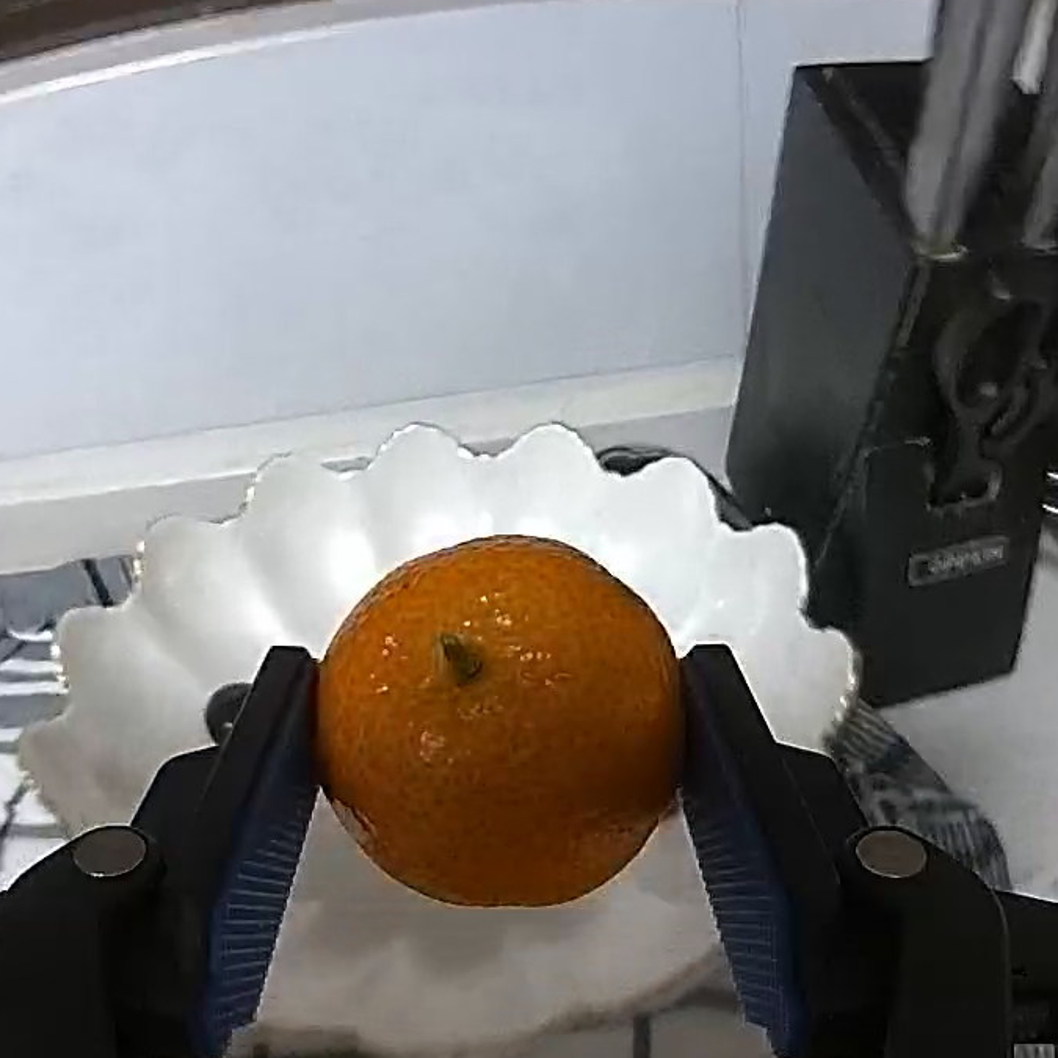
- How much jaw opening does the bigger orange @ [496, 690] require in cm?
- About 4.2 cm across.
- How far into the scene is the black knife block @ [836, 450], counting from the camera in cm?
- Close to 32.1 cm.
- Depth of the bigger orange @ [496, 690] from the viewer in cm?
- About 10.0 cm.
